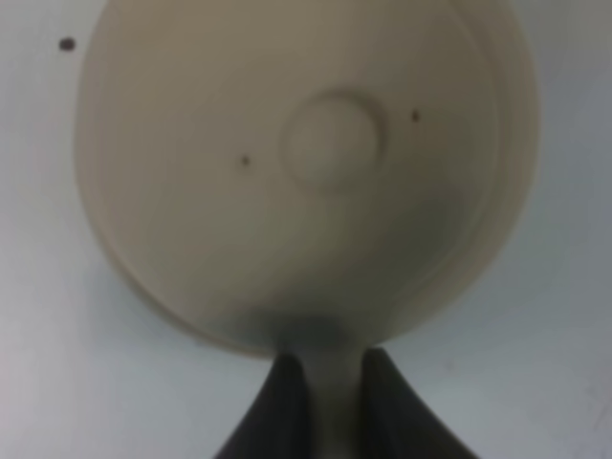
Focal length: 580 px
> What distance separates pixel (99, 19) from the camera?
A) 25.9 centimetres
B) 9.3 centimetres
C) 15.5 centimetres
D) 5.5 centimetres
C
> Distance between the knobbed lid at pixel (329, 139) and pixel (330, 120) please
0.5 centimetres
> How far is pixel (210, 413) located from pixel (360, 79)?
A) 10.4 centimetres
B) 21.7 centimetres
C) 5.0 centimetres
D) 45.3 centimetres
A
> Check whether the distance from the camera to the knobbed lid at pixel (329, 139) is below 8 centimetres.
A) No
B) Yes
A
